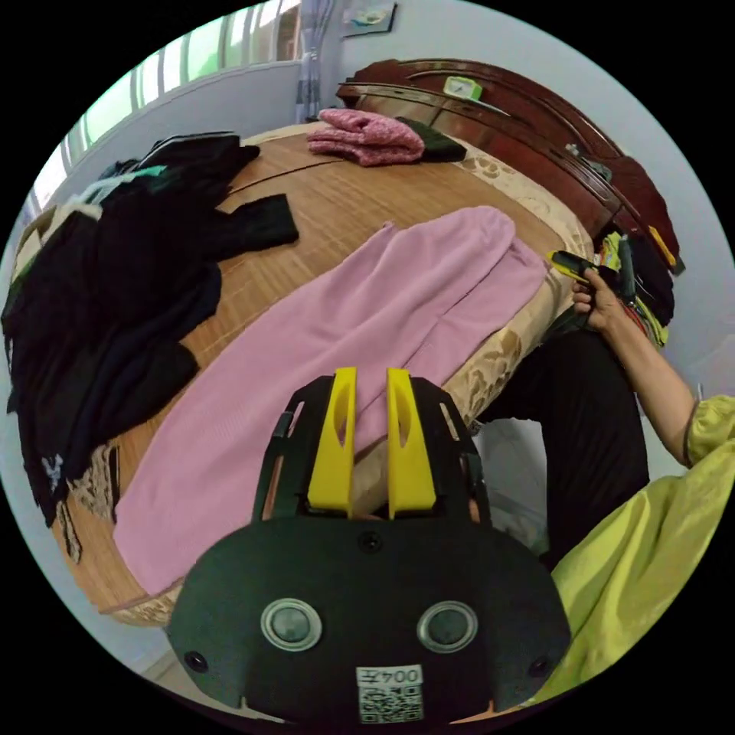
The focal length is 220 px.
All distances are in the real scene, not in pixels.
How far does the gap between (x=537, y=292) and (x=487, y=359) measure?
0.344 m

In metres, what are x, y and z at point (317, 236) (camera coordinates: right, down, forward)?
(-0.137, -0.363, 0.487)

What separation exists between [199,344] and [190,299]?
110mm

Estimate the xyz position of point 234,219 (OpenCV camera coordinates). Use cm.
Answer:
(-39.1, -45.0, 45.1)

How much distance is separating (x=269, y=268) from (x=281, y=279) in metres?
0.055

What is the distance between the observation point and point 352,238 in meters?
0.493

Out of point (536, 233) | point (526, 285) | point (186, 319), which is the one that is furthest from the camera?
point (536, 233)

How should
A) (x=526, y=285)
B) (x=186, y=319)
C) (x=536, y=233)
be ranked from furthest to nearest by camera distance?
(x=536, y=233) → (x=526, y=285) → (x=186, y=319)

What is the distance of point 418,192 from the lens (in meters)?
0.630

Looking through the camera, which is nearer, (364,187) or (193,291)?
(193,291)

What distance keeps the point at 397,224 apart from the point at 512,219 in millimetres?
596

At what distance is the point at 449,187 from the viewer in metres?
0.690

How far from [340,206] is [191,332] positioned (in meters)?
0.552

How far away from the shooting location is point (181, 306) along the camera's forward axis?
0.345 m

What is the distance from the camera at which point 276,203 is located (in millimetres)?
501

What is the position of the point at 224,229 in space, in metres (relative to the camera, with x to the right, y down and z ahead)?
(-0.383, -0.384, 0.413)

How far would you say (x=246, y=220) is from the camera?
46.7 cm

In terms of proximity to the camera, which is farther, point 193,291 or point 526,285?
point 526,285

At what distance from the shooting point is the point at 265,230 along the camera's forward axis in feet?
1.500

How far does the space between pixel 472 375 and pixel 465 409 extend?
0.067 metres

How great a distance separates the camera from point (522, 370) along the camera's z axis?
0.486 meters

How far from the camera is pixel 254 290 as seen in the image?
417 mm

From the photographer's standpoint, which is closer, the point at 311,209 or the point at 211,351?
the point at 211,351
